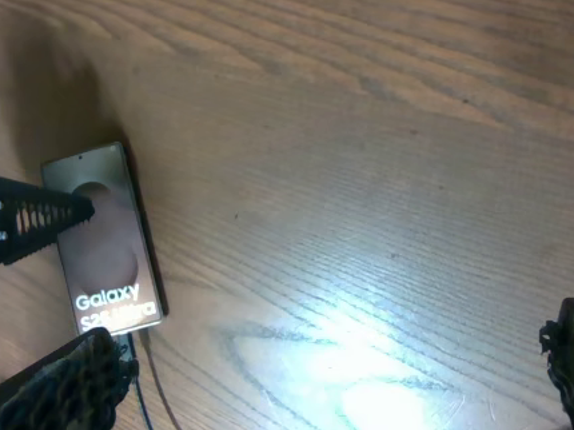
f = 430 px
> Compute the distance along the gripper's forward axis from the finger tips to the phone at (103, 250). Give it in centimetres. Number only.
24.8
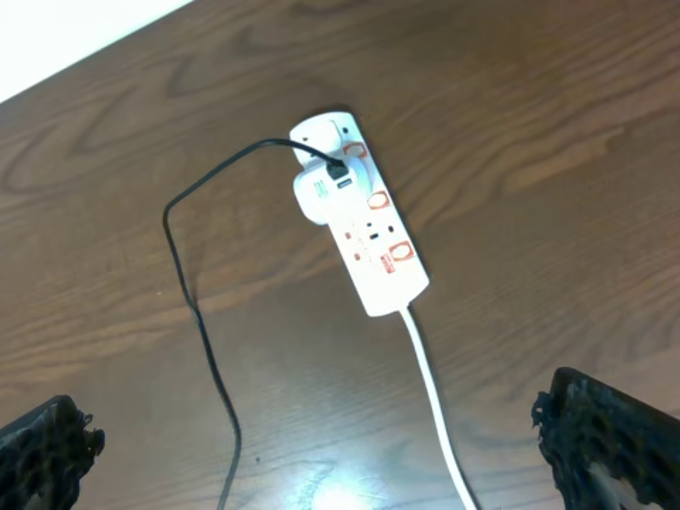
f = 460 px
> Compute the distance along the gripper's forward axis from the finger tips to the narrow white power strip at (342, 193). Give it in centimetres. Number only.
33.1
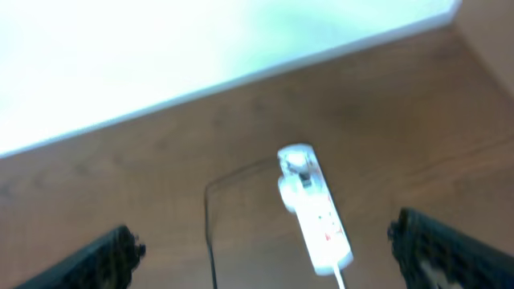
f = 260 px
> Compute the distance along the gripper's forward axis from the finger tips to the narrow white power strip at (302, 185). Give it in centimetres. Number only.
29.2
